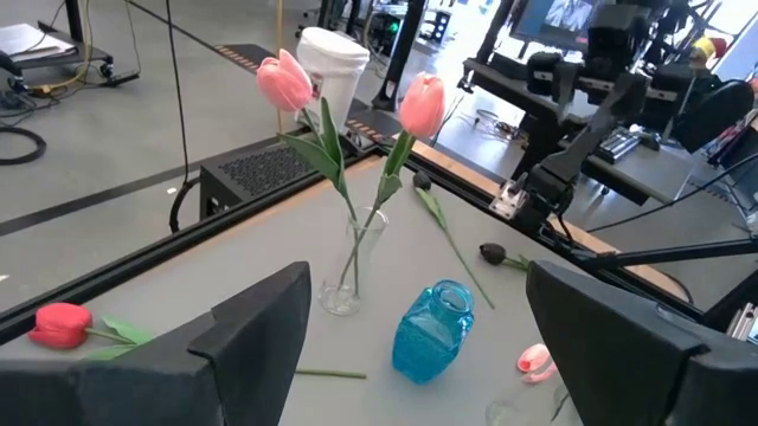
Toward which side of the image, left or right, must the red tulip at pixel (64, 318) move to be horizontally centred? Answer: Right
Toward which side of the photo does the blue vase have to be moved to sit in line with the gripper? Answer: Left
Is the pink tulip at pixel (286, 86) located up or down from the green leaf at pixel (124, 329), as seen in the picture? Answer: Up
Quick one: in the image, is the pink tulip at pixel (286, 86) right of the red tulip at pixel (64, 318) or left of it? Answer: Right
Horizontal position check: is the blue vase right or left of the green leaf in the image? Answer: Right
